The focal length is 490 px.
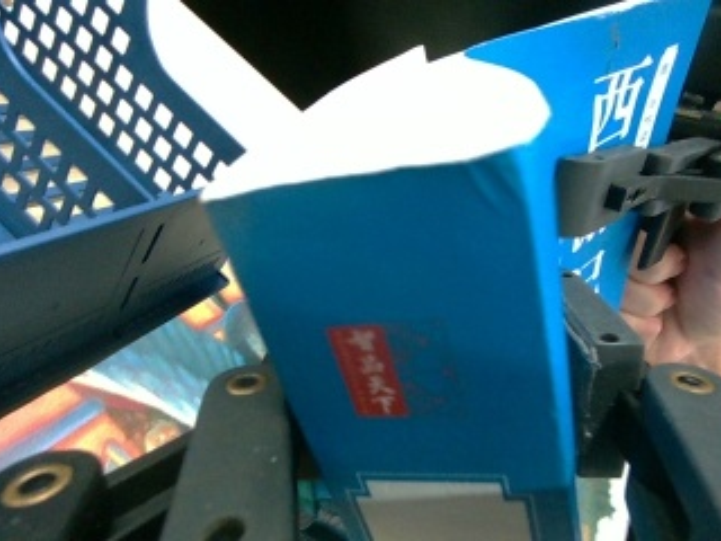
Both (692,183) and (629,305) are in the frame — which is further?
(629,305)

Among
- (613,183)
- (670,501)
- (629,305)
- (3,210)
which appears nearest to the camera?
(670,501)

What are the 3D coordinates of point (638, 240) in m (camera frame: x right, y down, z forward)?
(0.115, -0.013, 0.194)

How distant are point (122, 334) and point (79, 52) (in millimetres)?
184

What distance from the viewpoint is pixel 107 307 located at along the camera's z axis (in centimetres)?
23.7

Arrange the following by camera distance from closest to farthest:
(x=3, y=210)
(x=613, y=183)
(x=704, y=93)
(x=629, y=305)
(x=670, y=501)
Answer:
(x=670, y=501) → (x=613, y=183) → (x=704, y=93) → (x=629, y=305) → (x=3, y=210)

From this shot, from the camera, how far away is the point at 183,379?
0.27 meters

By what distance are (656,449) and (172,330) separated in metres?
0.27

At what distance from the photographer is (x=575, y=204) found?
0.14 meters

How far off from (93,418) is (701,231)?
0.28m

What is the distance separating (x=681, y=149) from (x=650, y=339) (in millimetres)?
118

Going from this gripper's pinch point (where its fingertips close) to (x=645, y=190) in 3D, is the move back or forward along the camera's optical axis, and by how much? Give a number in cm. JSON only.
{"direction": "forward", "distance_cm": 3.7}

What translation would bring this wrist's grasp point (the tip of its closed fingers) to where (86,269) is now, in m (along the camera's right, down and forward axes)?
(-0.125, -0.008, 0.087)

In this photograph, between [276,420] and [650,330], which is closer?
[276,420]

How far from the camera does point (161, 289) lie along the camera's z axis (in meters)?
0.27

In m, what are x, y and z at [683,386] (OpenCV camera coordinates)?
(0.045, 0.016, 0.064)

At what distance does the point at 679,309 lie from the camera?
232 millimetres

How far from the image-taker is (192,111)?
11.44 inches

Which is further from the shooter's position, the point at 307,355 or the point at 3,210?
the point at 3,210

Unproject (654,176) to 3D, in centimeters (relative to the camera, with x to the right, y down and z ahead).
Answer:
(9.6, -3.1, 15.2)

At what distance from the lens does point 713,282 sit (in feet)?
0.69

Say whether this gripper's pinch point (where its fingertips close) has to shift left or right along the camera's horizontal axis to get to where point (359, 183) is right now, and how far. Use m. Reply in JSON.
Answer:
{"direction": "left", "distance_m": 0.018}

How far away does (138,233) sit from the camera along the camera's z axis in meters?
0.21

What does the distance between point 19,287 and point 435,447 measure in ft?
0.54

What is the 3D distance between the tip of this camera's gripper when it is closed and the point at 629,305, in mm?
155

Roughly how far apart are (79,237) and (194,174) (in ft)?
0.44

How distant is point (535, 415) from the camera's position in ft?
0.20
